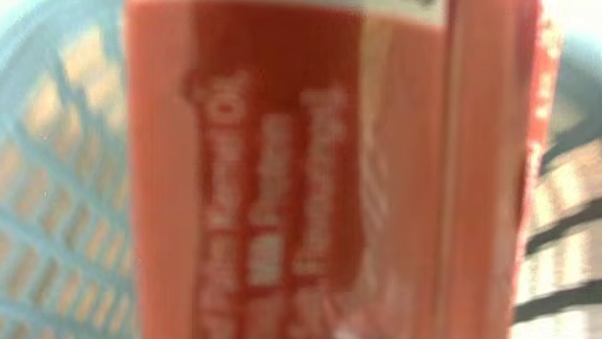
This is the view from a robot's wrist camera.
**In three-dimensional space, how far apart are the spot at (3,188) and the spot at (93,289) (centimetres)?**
Estimated: 10.1 centimetres.

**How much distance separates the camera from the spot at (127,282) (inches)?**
That's 12.4 inches.

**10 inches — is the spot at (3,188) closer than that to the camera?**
Yes.

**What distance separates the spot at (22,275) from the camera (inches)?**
9.0 inches.

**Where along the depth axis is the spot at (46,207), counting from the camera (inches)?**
9.3 inches from the camera.

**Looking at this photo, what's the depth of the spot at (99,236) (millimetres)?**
Looks like 279 millimetres.

